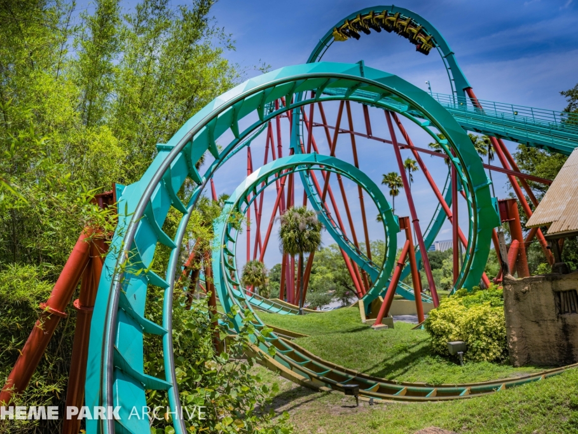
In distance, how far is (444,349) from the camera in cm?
909

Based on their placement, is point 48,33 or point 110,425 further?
point 48,33

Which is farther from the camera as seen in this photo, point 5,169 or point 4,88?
point 4,88

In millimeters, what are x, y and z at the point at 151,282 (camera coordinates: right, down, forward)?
(-1054, 498, 3490)

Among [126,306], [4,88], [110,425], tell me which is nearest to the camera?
[110,425]

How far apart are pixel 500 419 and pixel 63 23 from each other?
6.66 m

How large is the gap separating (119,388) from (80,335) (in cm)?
77

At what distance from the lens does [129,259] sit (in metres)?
3.22

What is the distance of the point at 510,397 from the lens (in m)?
5.47

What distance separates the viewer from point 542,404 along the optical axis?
504cm

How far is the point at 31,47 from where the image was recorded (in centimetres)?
496

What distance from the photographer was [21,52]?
4.66 meters

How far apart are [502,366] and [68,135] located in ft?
24.8

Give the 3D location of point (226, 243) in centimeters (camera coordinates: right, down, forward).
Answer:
(-168, 71, 1230)

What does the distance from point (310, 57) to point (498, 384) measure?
545 inches

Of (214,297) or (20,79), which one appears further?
(214,297)

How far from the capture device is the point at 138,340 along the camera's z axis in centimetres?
317

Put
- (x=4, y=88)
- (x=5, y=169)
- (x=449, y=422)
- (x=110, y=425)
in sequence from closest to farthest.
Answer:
(x=110, y=425) < (x=5, y=169) < (x=4, y=88) < (x=449, y=422)

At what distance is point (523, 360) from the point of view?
25.2ft

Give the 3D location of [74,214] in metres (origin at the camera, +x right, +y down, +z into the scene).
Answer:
(-1.42, -0.01, 3.03)

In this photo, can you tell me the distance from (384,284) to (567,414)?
39.5 ft

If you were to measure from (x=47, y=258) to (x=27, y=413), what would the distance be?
139cm

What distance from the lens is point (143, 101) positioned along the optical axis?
18.4ft
